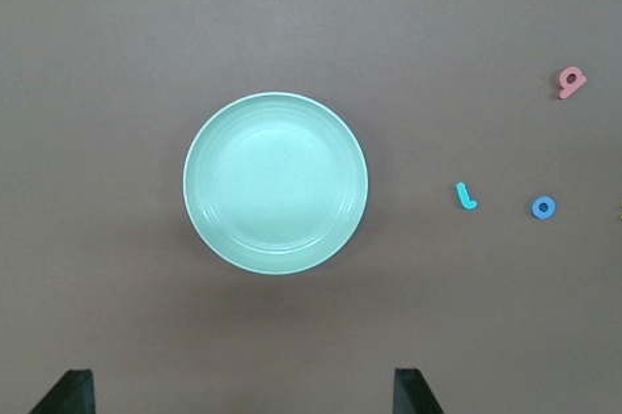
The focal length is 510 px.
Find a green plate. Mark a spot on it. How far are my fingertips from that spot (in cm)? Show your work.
Where the fingertips would meet: at (245, 379), depth ≈ 16.4 cm
Green plate: at (275, 172), depth ≈ 56.3 cm
Ahead = object depth − fingertip depth = 56.3 − 16.4 = 39.9 cm
Right of the fingertips ≈ 0.8 cm
Down from the fingertips ≈ -7.9 cm
Total distance = √(ahead² + right² + down²) = √(39.9² + 0.8² + (-7.9)²) = 40.7 cm
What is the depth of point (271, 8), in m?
0.54
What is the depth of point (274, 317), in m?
0.59
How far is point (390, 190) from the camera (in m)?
0.57
